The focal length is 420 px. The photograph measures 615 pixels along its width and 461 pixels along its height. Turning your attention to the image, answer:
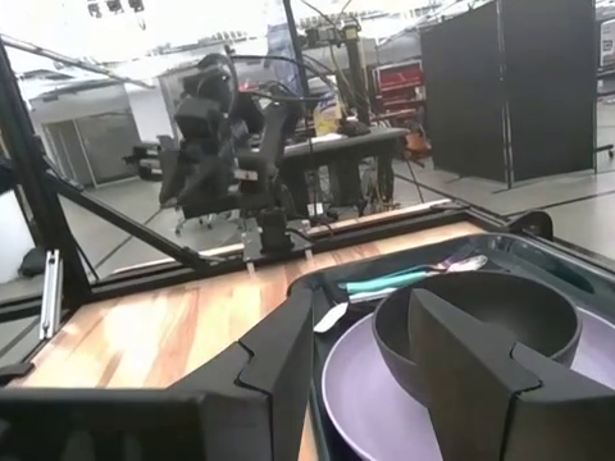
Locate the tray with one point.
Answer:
(317, 350)

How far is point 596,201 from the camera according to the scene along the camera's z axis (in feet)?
11.652

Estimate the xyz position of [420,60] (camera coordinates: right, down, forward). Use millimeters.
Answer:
(1346, -2012, 4885)

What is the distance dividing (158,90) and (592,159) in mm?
4657

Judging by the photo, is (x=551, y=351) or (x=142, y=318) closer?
(x=551, y=351)

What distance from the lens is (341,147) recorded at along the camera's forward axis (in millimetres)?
1307

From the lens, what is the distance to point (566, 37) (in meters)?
3.780

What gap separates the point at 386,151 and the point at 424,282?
3.494ft

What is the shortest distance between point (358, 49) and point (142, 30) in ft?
11.812

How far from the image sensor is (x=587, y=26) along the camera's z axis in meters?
3.743

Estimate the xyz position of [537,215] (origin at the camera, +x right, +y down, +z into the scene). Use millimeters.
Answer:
(374, -24, 661)

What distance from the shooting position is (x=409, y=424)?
327mm

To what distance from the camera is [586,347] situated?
350 mm

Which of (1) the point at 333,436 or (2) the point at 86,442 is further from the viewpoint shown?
(1) the point at 333,436

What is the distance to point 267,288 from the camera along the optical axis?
0.665 meters

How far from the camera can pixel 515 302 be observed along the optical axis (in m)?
0.353

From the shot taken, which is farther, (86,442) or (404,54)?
(404,54)

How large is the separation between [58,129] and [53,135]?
0.079 meters
